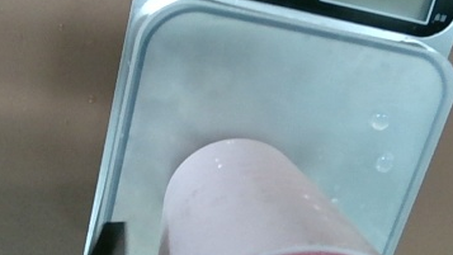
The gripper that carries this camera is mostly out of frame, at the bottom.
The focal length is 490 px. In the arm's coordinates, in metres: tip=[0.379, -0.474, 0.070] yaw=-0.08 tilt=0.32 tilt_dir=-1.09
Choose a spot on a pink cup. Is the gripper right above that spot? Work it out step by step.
Pink cup: pixel (241, 208)
Where the gripper would land: (167, 247)
Error right in the image ~ 0.021 m
Error up in the image ~ 0.023 m
Image right, in the arm's axes = (cos(yaw), sin(yaw)) = (cos(-0.08), sin(-0.08)) = (0.997, -0.080)
Image up, in the arm's axes = (-sin(yaw), cos(yaw)) = (0.080, 0.997)
Move = error right * image right + error up * image up = 0.021 * (0.997, -0.080) + 0.023 * (0.080, 0.997) = (0.023, 0.021) m
Target = tip + move = (0.379, -0.474) + (0.023, 0.021) = (0.402, -0.453) m
Distance to move = sqrt(0.023**2 + 0.021**2) = 0.031 m
Lined up (within 0.02 m)? 0.031 >= 0.02, so no
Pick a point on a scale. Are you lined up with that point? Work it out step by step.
Scale: pixel (298, 10)
Where the gripper would land: (167, 247)
Error right in the image ~ 0.062 m
Error up in the image ~ 0.066 m
Image right, in the arm's axes = (cos(yaw), sin(yaw)) = (cos(-0.08), sin(-0.08)) = (0.997, -0.080)
Image up, in the arm's axes = (-sin(yaw), cos(yaw)) = (0.080, 0.997)
Move = error right * image right + error up * image up = 0.062 * (0.997, -0.080) + 0.066 * (0.080, 0.997) = (0.067, 0.061) m
Target = tip + move = (0.379, -0.474) + (0.067, 0.061) = (0.446, -0.413) m
Distance to move = sqrt(0.067**2 + 0.061**2) = 0.091 m
Lined up (within 0.02 m)? 0.091 >= 0.02, so no
